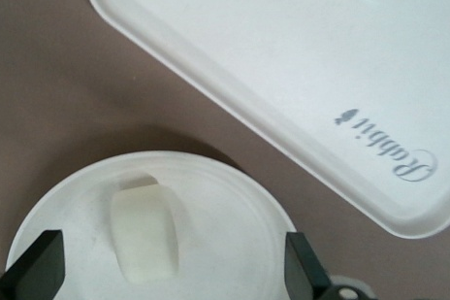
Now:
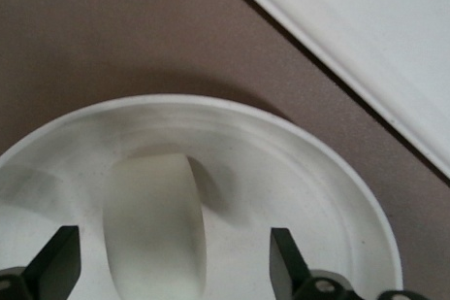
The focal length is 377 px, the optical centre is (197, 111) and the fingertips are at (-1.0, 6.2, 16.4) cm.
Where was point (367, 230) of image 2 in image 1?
[281, 225]
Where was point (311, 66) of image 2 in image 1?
[238, 123]
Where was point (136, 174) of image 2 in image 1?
[130, 200]
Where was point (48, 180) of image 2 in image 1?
[70, 207]
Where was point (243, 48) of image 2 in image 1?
[195, 114]
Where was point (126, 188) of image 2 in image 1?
[124, 209]
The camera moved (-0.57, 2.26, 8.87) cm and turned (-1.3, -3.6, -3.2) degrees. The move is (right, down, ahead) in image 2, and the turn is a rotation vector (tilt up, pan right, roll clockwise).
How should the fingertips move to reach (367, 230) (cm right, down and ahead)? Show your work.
Same point in image 1: (281, 225)
Lens distortion: small
Without the rotation = (281, 225) rotated by (1.3, 3.6, 3.2) degrees = (299, 223)
Disparity in x = 299 - 367 = -68 px
Pixels from centre = 299 - 197 = 102 px
Depth = (focal length * move right - pixels from centre * move ahead) / disparity = (377 * (-0.57) - 102 * 8.87) / (-68) = (-214.89 - 904.74) / (-68) = -1119.63 / (-68) = 16.5 cm
Right of the camera = (x - centre x) * depth / focal length = (367 - 197) * 16.5 / 377 = 7.4 cm
Down from the camera = (y - centre y) * depth / focal length = (230 - 111) * 16.5 / 377 = 5.2 cm
From the fingertips = (right, down, depth) - fingertips = (7.4, 5.2, 16.5) - (-1.0, 6.2, 16.4) = (8.4, -1.0, 0.1) cm
Between the fingers? no
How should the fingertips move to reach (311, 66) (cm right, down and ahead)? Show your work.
Same point in image 1: (238, 123)
Lens distortion: small
Without the rotation = (238, 123) rotated by (1.3, 3.6, 3.2) degrees = (262, 117)
Disparity in y = 117 - 66 = 51 px
Pixels from centre = 117 - 111 = 6 px
Depth = (focal length * move down - pixels from centre * move ahead) / disparity = (377 * 2.26 - 6 * 8.87) / 51 = (852.02 - 53.22) / 51 = 798.8 / 51 = 15.7 cm
Right of the camera = (x - centre x) * depth / focal length = (311 - 197) * 15.7 / 377 = 4.7 cm
Down from the camera = (y - centre y) * depth / focal length = (66 - 111) * 15.7 / 377 = -1.9 cm
From the fingertips = (right, down, depth) - fingertips = (4.7, -1.9, 15.7) - (-1.0, 6.2, 16.4) = (5.7, -8.1, -0.7) cm
Between the fingers? no
